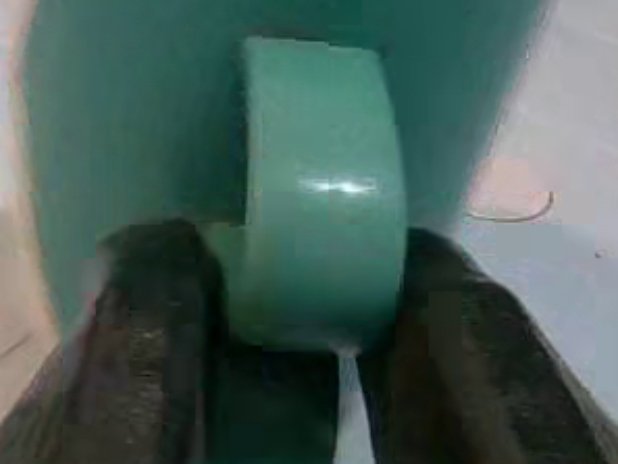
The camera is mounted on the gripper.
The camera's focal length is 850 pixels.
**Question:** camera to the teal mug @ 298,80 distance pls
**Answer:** Roughly 3.3 inches

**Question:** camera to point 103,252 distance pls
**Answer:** Roughly 3.4 inches

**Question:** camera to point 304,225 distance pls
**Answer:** Roughly 3.0 inches

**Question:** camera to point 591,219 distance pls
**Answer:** Roughly 10.3 inches

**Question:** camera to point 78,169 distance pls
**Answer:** Roughly 4.7 inches

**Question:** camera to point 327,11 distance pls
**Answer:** Roughly 3.5 inches

